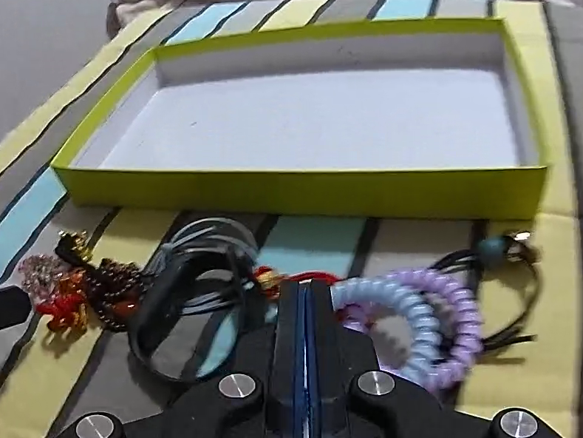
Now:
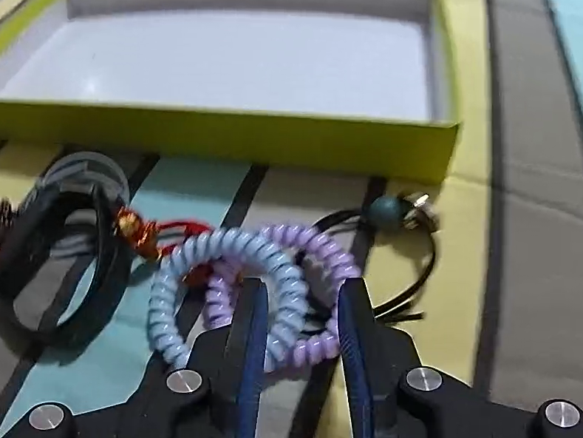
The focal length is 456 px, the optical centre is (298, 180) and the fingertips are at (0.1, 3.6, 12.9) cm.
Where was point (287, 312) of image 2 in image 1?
[422, 344]
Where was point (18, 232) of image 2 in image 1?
[155, 292]
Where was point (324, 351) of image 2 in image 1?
[452, 375]
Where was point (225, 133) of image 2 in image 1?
[337, 191]
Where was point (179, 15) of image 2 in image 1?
[268, 79]
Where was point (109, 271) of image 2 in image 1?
[247, 323]
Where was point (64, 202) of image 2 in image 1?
[197, 263]
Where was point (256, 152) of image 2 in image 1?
[367, 207]
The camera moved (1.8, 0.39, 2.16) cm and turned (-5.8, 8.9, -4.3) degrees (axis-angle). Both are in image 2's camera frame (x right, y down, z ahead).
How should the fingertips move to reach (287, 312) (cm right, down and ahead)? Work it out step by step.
Same point in image 1: (422, 344)
Lens distortion: too large to triangulate
Depth ≈ 13.4 cm
Right of the camera = (x - centre x) · depth / focal length = (287 - 298) · 13.4 / 456 = -0.3 cm
Down from the camera = (y - centre y) · depth / focal length = (312 - 180) · 13.4 / 456 = 3.9 cm
Offset = (right, down, depth) - fingertips = (-0.3, 3.9, 13.4) - (0.1, 3.6, 12.9) = (-0.4, 0.3, 0.5) cm
Between the fingers? yes
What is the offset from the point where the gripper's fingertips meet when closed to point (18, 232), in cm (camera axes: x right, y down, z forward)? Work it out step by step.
Same point in image 1: (155, 292)
Lens distortion: too large to triangulate
Depth ≈ 15.5 cm
Right of the camera ≈ -11.1 cm
Down from the camera ≈ 2.1 cm
Offset = (right, down, depth) - fingertips = (-11.1, 2.1, 15.5) - (0.1, 3.6, 12.9) = (-11.2, -1.5, 2.6) cm
Between the fingers? no
